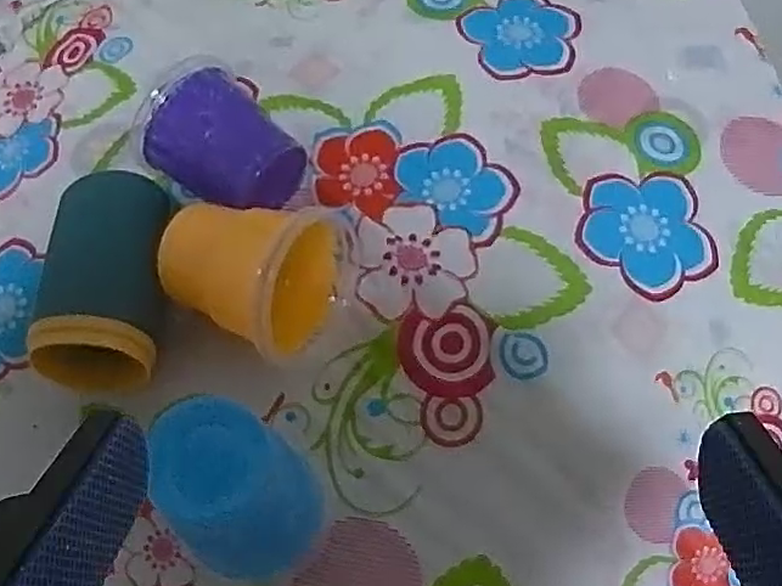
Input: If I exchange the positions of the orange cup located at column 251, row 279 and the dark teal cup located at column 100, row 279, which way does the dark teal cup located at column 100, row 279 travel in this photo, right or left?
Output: right
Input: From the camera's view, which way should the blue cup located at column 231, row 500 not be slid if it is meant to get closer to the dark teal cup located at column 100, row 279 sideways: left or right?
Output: right
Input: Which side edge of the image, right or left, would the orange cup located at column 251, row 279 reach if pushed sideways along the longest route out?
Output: right
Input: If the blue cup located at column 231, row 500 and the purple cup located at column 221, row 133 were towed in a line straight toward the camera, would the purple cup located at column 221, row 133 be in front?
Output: no
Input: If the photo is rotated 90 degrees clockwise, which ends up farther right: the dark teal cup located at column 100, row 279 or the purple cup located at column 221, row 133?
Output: the purple cup
